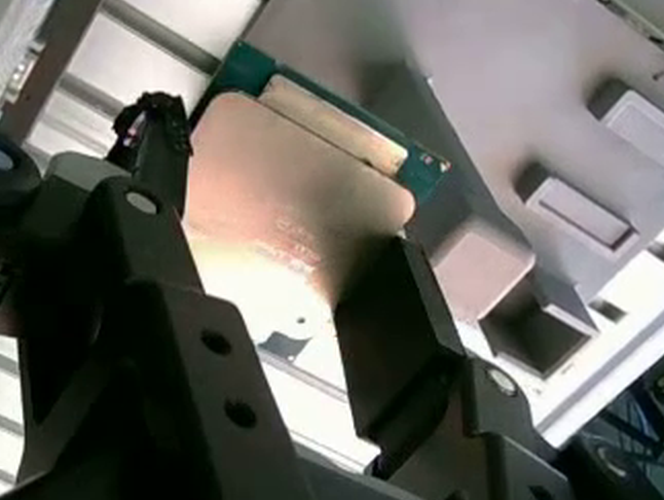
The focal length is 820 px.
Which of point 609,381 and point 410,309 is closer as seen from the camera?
point 410,309

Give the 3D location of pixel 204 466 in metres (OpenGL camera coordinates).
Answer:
(-0.011, -0.019, -0.072)

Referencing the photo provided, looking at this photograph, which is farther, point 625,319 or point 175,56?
point 625,319

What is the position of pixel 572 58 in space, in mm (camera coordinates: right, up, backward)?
(100, 81, -362)

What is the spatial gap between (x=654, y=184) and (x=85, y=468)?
36.8cm

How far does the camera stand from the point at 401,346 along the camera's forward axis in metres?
0.141

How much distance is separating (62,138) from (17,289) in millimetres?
271

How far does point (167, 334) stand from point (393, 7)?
0.281 metres

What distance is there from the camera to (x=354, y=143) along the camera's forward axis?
0.487ft

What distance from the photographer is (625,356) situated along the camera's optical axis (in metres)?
0.460

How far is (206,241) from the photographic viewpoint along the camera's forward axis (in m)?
0.152

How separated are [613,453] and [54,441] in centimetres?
7.8

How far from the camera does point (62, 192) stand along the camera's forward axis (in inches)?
4.49

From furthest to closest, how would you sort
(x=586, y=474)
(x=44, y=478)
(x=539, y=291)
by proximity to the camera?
(x=539, y=291) > (x=586, y=474) > (x=44, y=478)

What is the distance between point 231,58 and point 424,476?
75mm

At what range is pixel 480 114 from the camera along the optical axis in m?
0.370

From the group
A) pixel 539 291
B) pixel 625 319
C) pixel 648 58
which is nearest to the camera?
pixel 648 58

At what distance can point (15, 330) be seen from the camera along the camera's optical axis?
108mm

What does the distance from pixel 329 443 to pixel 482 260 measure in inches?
10.19

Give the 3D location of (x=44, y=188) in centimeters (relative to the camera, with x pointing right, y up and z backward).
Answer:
(-4.1, 0.9, -11.2)

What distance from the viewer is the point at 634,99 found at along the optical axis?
14.20 inches

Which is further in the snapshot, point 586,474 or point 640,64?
point 640,64

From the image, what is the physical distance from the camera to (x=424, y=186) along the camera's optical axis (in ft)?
0.507
